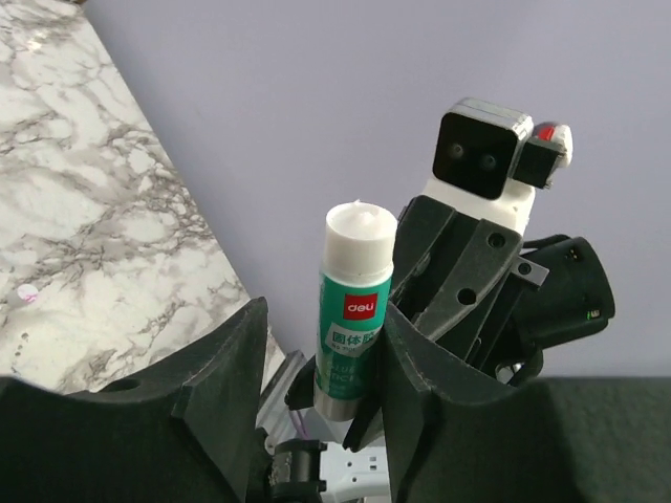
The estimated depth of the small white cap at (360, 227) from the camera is 10.0 cm.
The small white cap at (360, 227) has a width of 1.7 cm.
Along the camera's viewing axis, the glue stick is 10.1 cm out.
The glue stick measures 1.8 cm across.
